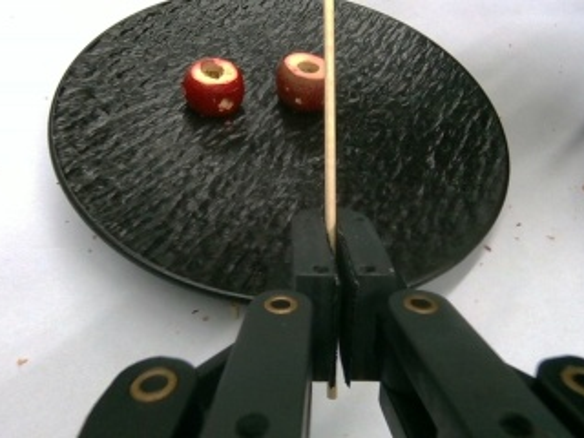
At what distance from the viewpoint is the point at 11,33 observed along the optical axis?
22.8 centimetres

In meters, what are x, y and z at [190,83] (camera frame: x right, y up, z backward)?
(-0.047, 0.063, -0.182)

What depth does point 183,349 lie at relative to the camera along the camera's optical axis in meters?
0.138

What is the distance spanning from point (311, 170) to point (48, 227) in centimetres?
11.3

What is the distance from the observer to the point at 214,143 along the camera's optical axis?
0.183 meters

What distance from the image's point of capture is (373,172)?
0.183 metres

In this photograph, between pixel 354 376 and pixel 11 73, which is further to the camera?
pixel 11 73

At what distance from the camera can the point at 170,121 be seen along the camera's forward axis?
186mm

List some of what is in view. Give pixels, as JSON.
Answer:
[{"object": "wooden skewer", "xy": [329, 119]}]

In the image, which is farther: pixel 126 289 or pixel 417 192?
pixel 417 192

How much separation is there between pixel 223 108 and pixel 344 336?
0.139 m

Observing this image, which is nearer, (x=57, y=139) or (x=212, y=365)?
(x=212, y=365)

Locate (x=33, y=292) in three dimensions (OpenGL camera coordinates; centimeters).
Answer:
(-9.5, -2.7, -14.4)

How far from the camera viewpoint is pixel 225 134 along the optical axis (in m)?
0.188

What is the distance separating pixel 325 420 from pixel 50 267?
0.382ft

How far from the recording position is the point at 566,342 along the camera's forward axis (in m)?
0.157

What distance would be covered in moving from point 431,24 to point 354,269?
27.6 cm

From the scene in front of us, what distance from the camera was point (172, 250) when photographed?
0.449 feet
